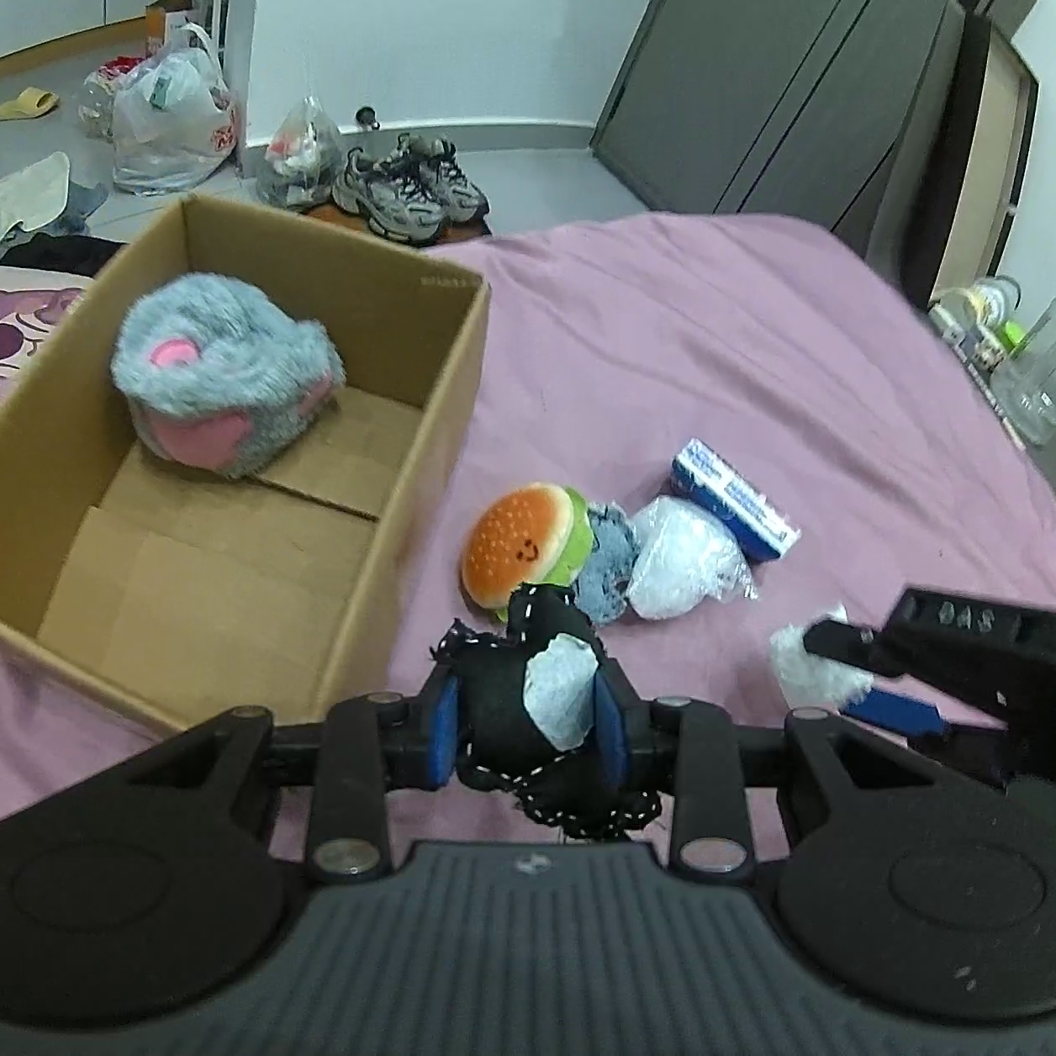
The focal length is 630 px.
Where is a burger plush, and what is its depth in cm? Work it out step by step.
Location: (535, 537)
Opposite edges: (462, 578), (588, 514)
Apparent span = √((588 − 462)² + (578 − 514)²) = 141 px
Physical span ≈ 5.8 cm
Distance from the camera = focal length × physical span ÷ apparent span = 630 × 5.8 ÷ 141 = 25.9 cm
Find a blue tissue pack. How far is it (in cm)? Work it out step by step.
Location: (703, 477)
Opposite edges: (676, 455), (785, 553)
Apparent span = √((785 − 676)² + (553 − 455)²) = 147 px
Physical span ≈ 6.9 cm
Distance from the camera = focal length × physical span ÷ apparent span = 630 × 6.9 ÷ 147 = 29.6 cm
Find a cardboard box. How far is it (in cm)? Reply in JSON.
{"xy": [180, 594], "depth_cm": 22.9}
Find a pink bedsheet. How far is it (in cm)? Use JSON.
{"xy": [637, 336], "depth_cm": 37.4}
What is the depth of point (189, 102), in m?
0.79
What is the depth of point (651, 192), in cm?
134.5
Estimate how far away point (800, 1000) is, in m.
0.04
